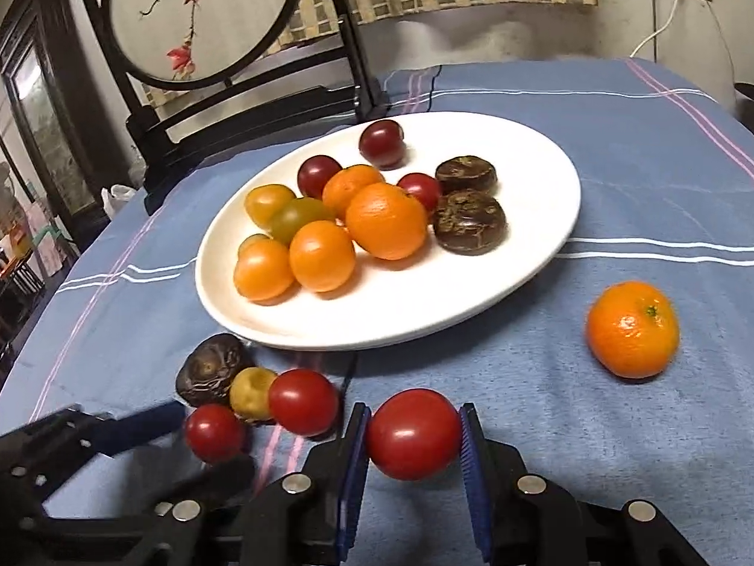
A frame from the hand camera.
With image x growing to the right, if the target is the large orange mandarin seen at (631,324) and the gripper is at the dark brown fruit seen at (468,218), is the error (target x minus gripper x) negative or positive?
positive

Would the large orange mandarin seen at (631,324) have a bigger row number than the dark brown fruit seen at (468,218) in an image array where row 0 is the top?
yes

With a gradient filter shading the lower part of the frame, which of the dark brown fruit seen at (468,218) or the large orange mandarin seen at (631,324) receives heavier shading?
the large orange mandarin

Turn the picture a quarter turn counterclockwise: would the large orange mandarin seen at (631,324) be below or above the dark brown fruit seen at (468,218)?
above

